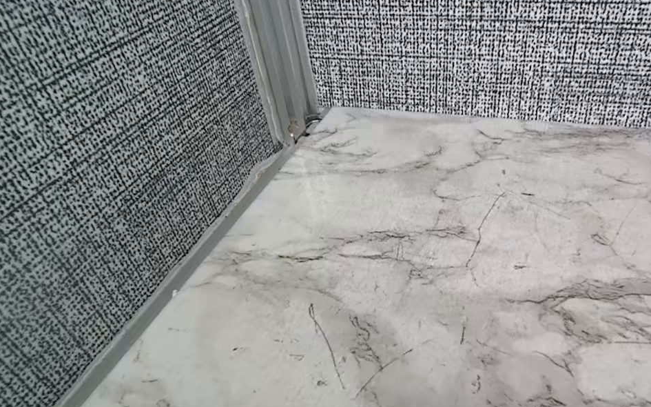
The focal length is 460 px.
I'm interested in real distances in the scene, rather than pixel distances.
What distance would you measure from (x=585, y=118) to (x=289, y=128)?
0.968ft

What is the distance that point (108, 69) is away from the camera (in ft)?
1.171

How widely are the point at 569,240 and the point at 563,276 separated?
33 millimetres

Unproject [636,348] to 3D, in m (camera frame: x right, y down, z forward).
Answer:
(0.157, 0.067, 0.203)

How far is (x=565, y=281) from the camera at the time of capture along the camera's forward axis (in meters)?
0.247

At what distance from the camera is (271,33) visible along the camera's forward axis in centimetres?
48.3

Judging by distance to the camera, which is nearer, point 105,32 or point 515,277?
point 515,277

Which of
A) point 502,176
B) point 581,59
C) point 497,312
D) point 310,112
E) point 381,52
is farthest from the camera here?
point 310,112

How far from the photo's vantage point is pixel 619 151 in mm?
339

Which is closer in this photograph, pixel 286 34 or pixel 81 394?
pixel 81 394

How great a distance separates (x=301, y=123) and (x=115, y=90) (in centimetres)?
18.6

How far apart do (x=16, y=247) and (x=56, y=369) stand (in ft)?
0.255

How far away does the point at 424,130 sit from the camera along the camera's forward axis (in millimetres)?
417

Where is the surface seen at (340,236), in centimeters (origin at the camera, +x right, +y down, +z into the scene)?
(1.3, 2.3, 31.8)

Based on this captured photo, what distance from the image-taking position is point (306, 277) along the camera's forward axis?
29.2 cm

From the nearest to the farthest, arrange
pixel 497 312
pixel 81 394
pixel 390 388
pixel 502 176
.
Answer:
pixel 390 388 → pixel 497 312 → pixel 81 394 → pixel 502 176

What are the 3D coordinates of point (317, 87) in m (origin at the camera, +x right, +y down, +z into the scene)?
(-0.003, -0.110, 0.522)

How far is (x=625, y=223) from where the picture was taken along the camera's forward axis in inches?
10.80

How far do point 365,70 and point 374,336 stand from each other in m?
0.312

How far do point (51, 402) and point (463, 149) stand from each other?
33.7 centimetres

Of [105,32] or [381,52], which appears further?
[381,52]

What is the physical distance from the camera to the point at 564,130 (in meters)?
0.377

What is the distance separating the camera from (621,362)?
0.653 feet
